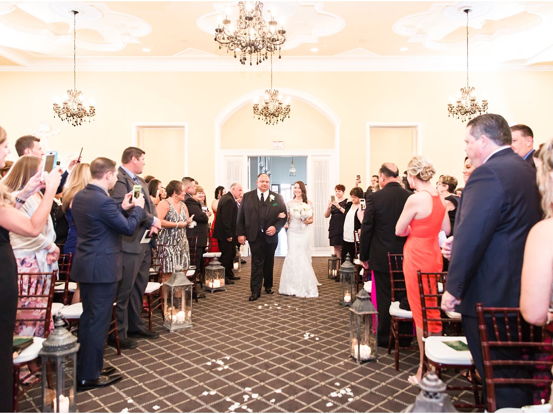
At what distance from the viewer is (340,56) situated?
1022 cm

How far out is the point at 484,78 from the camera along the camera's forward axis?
1021cm

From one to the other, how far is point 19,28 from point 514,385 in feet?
34.1

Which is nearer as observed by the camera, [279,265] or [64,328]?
[64,328]

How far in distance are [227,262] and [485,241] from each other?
19.4ft

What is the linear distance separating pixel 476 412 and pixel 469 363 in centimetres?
69

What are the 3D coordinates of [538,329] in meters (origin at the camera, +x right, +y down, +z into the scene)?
(1.30, 0.61, 2.01)

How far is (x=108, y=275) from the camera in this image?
320cm

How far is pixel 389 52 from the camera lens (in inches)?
392

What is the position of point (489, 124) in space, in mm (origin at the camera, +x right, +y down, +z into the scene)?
(1198, -463, 2292)

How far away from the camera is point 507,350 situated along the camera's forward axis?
211 centimetres

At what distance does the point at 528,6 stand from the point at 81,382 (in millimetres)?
9067

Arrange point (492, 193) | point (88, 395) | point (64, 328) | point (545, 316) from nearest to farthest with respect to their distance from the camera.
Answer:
point (545, 316)
point (492, 193)
point (64, 328)
point (88, 395)

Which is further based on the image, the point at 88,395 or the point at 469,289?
the point at 88,395

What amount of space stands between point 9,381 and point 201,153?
867 cm

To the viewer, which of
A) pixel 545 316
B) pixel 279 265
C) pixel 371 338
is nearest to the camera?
pixel 545 316

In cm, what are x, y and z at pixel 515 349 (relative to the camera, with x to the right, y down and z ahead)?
(125, 75, 212)

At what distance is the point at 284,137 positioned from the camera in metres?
11.6

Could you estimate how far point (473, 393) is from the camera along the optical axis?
3.09 meters

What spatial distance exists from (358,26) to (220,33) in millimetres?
3632

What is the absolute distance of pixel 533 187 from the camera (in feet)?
7.24

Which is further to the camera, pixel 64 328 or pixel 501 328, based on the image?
pixel 64 328

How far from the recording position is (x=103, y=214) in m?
3.15
